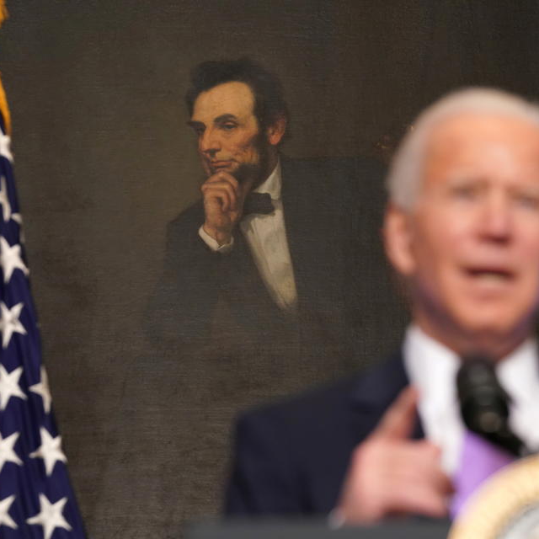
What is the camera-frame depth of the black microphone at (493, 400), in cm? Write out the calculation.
Edge pixels: (481, 357), (511, 455)
Physical size across the view ≈ 15.5 cm
Size in the image = √((511 - 481)² + (455 - 357)²) = 102 px
Focal length ≈ 2310 px
Depth = focal length × physical size / size in the image = 2310 × 15.5 / 102 = 351.0 cm
